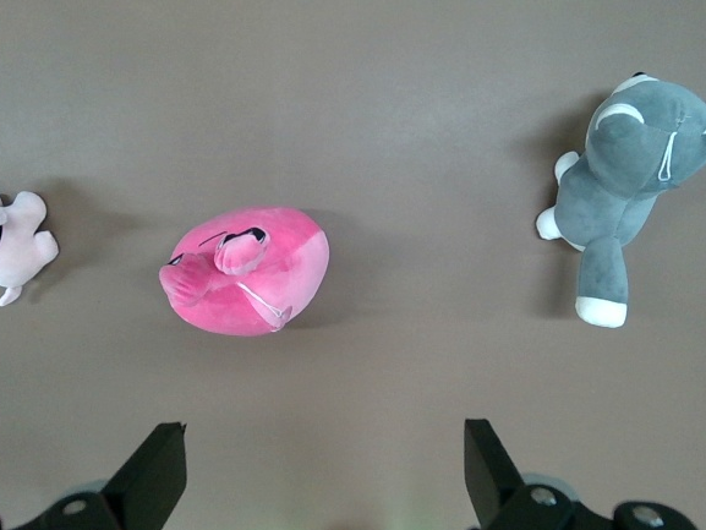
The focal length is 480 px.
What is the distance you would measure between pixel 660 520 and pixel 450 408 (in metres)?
0.59

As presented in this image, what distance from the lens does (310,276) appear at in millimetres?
533

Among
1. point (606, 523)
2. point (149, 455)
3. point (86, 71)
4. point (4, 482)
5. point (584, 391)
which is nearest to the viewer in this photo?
point (606, 523)

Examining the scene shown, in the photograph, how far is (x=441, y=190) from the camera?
607 millimetres

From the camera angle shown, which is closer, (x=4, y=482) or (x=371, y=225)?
(x=371, y=225)

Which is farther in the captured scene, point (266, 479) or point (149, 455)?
point (266, 479)

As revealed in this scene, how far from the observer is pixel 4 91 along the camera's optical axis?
0.60m

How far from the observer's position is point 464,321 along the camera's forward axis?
637 mm

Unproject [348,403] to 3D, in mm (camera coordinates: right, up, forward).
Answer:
(-7, -193, 663)

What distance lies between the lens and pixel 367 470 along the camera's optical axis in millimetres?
681

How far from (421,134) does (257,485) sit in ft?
1.78

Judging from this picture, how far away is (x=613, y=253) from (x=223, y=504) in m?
0.63

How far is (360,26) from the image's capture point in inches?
22.66

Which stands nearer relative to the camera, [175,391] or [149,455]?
[149,455]

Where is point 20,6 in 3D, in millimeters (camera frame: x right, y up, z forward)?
(-415, 322, 583)

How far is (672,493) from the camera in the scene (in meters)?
0.67

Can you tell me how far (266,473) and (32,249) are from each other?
1.427ft

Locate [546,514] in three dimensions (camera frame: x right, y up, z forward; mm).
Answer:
(40, -52, 99)

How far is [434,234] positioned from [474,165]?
10.0 centimetres

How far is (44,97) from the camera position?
602 millimetres

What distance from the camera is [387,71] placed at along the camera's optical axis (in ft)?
1.92

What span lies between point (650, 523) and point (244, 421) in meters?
0.64

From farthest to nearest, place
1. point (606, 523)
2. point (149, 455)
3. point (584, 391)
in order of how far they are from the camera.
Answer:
point (584, 391) > point (149, 455) > point (606, 523)
